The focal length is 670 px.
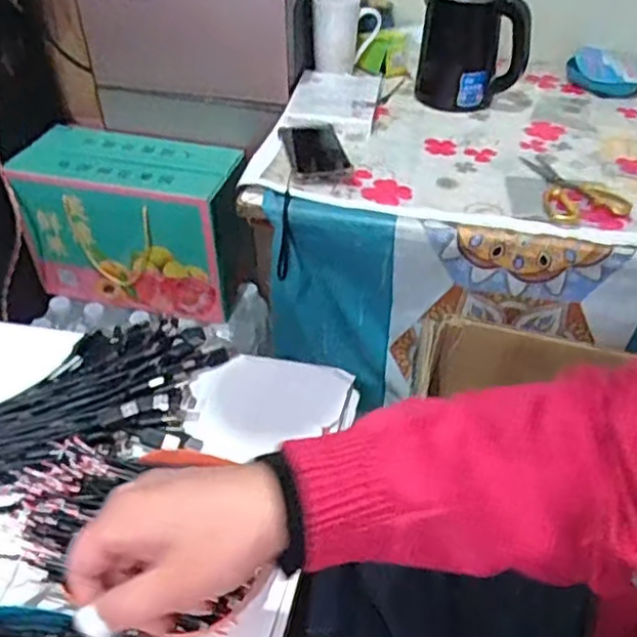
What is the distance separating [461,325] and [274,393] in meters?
0.34

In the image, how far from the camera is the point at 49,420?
58.0cm

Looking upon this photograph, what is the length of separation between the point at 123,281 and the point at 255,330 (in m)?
0.23

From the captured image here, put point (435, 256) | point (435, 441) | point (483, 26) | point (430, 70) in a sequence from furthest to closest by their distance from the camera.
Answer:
point (430, 70) → point (483, 26) → point (435, 256) → point (435, 441)

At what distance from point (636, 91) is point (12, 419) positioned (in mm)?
1064

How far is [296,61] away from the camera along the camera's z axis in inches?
41.49

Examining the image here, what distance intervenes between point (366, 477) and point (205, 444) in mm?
289

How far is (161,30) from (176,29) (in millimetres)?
25

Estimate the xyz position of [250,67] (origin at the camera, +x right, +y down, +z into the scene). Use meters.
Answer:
(-0.099, -0.375, 1.034)

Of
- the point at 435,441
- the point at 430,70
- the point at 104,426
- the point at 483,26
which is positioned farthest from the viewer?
the point at 430,70

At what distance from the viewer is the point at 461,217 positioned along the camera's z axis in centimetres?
82.5

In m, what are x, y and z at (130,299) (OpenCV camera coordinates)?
(-0.307, -0.030, 1.141)

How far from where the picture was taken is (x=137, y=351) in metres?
0.64

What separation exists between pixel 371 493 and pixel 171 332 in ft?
1.27

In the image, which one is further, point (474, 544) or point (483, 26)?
point (483, 26)

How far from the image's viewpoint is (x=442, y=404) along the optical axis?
356 mm

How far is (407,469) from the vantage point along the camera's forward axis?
32.6 cm

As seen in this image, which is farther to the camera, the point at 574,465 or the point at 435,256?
the point at 435,256

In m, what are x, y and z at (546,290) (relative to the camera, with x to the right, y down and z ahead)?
(0.288, -0.035, 0.827)

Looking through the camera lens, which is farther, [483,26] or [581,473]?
[483,26]

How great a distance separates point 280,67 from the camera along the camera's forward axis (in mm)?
1025

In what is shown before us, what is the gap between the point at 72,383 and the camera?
0.60m

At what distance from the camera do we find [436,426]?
34.3cm
